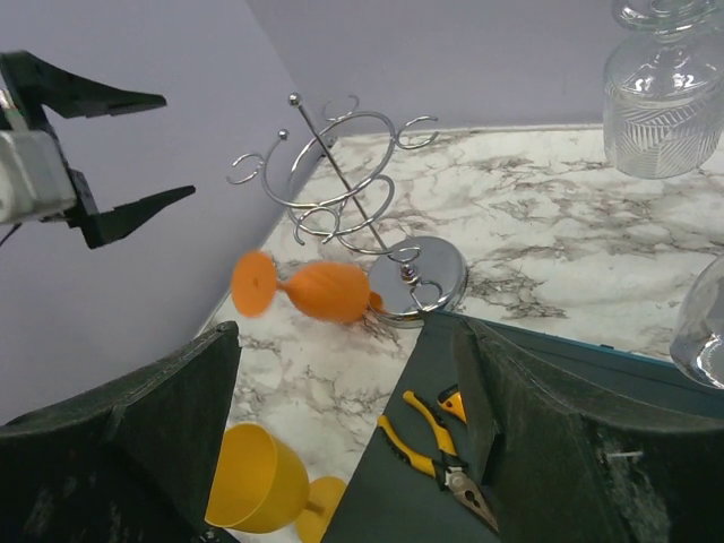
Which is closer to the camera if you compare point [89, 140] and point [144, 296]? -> point [89, 140]
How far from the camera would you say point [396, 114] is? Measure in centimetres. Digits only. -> 86.1
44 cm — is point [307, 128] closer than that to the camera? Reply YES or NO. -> NO
